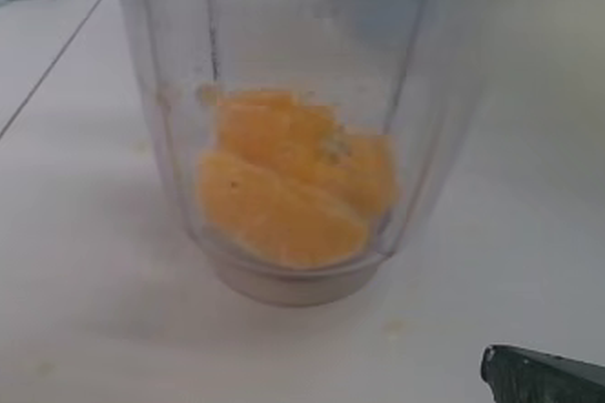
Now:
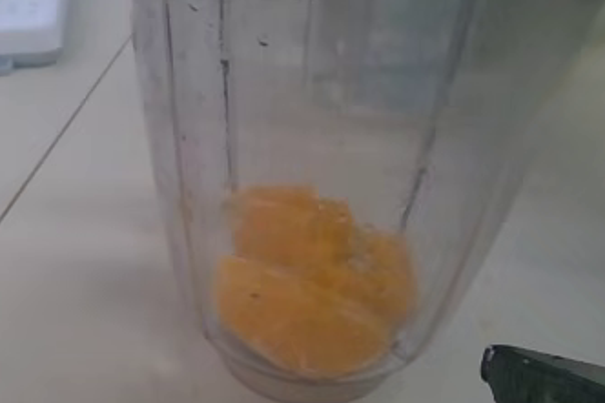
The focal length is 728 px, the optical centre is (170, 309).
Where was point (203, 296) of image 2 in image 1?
[185, 193]
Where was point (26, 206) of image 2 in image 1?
[21, 129]
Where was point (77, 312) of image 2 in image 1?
[70, 225]
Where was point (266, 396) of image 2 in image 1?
[252, 296]
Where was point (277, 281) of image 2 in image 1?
[255, 172]
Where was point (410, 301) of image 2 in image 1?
[388, 193]
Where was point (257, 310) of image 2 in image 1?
[237, 203]
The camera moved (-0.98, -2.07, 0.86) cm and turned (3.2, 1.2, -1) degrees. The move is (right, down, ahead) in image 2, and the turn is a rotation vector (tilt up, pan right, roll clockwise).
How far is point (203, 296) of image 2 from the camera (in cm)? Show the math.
In image 1: (185, 193)
Lens distortion: small
Without the rotation = (185, 193) rotated by (-3.2, -1.2, 1) degrees = (171, 235)
Disparity in y = 235 − 296 = -61 px
Pixels from centre = 235 − 309 = -74 px
Depth = (focal length × move down − pixels from centre × move ahead) / disparity = (728 × (-2.07) − (-74) × 0.86) / (-61) = (-1506.96 − (-63.64)) / (-61) = -1443.32 / (-61) = 23.7 cm
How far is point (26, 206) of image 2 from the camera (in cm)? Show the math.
In image 1: (21, 129)
Lens distortion: small
Without the rotation = (21, 129) rotated by (-3.2, -1.2, 1) degrees = (10, 168)
Disparity in y = 168 − 206 = -38 px
Pixels from centre = 168 − 309 = -141 px
Depth = (focal length × move down − pixels from centre × move ahead) / disparity = (728 × (-2.07) − (-141) × 0.86) / (-38) = (-1506.96 − (-121.26)) / (-38) = -1385.7 / (-38) = 36.5 cm
